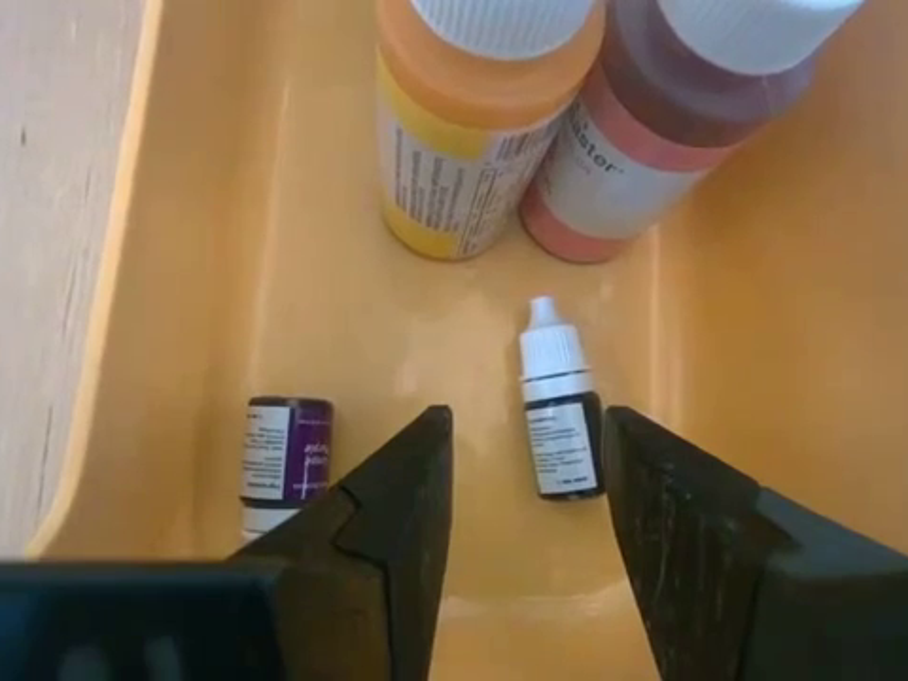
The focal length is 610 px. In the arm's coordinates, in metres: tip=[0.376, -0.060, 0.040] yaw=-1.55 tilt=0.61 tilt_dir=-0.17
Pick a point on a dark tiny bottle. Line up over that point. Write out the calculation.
Dark tiny bottle: pixel (560, 396)
Going straight down, the gripper lands at: (497, 457)
Offset right in the image ≈ 0.014 m
Offset up in the image ≈ 0.014 m
Image right, in the arm's axes = (cos(yaw), sin(yaw)) = (cos(-1.55), sin(-1.55)) = (0.021, -1.000)
Image up, in the arm's axes = (-sin(yaw), cos(yaw)) = (1.000, 0.021)
Move = offset right × image right + offset up × image up = 0.014 × (0.021, -1.000) + 0.014 × (1.000, 0.021) = (0.014, -0.014) m
New position = tip + move = (0.376, -0.060) + (0.014, -0.014) = (0.390, -0.074) m
Length of the move = √(0.014² + (-0.014)²) = 0.01980 m
Lined up already (within 0.02 m)? 0.01980 < 0.02, so yes
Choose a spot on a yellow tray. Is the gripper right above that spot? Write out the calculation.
Yellow tray: pixel (787, 322)
Going straight down, the gripper lands at: (497, 457)
Offset right in the image ≈ 0.064 m
Offset up in the image ≈ 0.030 m
Image right, in the arm's axes = (cos(yaw), sin(yaw)) = (cos(-1.55), sin(-1.55)) = (0.021, -1.000)
Image up, in the arm's axes = (-sin(yaw), cos(yaw)) = (1.000, 0.021)
Move = offset right × image right + offset up × image up = 0.064 × (0.021, -1.000) + 0.030 × (1.000, 0.021) = (0.031, -0.063) m
New position = tip + move = (0.376, -0.060) + (0.031, -0.063) = (0.407, -0.123) m
Length of the move = √(0.031² + (-0.063)²) = 0.070 m
Lined up (within 0.02 m)? 0.070 ≥ 0.02, so no
